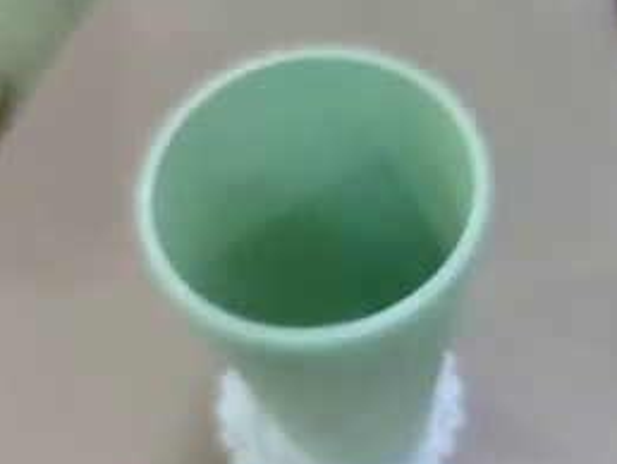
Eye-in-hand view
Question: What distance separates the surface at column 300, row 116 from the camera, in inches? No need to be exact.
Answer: Its depth is about 10 in.

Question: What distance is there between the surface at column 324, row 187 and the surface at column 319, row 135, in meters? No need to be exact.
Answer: Best guess: 0.03 m.

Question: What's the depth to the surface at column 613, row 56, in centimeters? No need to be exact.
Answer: Depth: 43 cm.

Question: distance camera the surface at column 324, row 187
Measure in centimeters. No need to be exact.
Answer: The camera is 28 cm from the surface at column 324, row 187.

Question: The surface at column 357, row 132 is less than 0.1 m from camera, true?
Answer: no

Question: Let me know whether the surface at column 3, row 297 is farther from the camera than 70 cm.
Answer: no

